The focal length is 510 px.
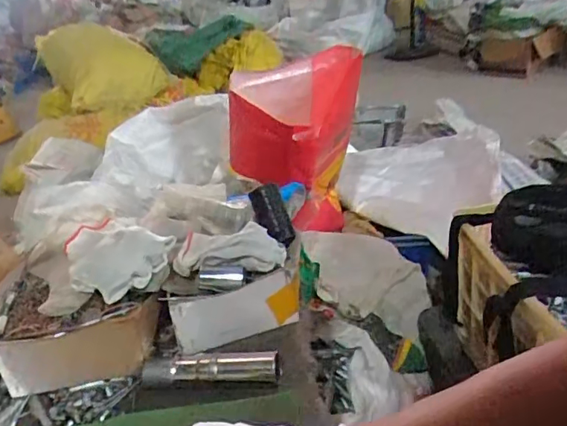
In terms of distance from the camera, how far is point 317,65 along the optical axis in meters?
1.061

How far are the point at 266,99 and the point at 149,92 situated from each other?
1.244m

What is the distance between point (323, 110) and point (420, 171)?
34.9cm

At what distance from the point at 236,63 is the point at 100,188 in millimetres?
1573

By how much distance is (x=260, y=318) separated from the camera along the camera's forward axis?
502 millimetres

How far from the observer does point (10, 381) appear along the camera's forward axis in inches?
17.93

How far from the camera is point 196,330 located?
0.486 metres

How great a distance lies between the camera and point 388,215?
1371mm

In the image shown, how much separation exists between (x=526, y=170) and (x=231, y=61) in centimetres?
144.3

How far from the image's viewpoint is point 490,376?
380 millimetres

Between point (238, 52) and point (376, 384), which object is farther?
point (238, 52)

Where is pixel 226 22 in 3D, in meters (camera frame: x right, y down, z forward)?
(-0.268, -0.896, 2.424)

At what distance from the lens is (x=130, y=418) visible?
0.420 meters

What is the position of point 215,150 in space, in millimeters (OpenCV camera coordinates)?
(-163, -150, 1229)

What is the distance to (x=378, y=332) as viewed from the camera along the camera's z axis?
107.8cm

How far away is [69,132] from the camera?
2.054 m

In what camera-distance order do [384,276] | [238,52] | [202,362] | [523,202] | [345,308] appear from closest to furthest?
[202,362], [523,202], [345,308], [384,276], [238,52]

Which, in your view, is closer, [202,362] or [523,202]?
[202,362]

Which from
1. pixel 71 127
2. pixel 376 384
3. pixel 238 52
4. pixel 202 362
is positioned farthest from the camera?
pixel 238 52

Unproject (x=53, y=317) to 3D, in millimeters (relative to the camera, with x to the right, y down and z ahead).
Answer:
(-209, 95, 467)

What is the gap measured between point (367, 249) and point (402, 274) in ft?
0.319

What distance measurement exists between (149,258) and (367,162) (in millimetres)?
1071

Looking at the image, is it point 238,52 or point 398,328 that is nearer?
point 398,328
